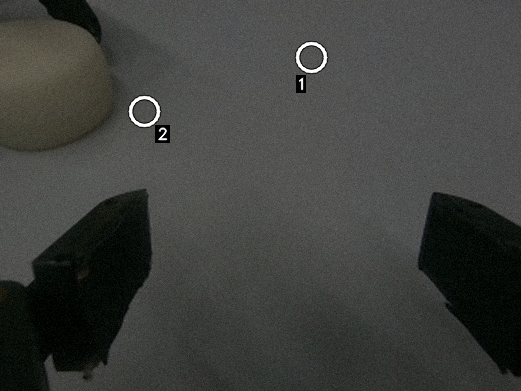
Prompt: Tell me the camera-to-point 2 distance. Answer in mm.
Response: 186mm

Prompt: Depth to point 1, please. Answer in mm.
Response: 231mm

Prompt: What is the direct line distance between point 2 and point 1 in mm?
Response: 114mm

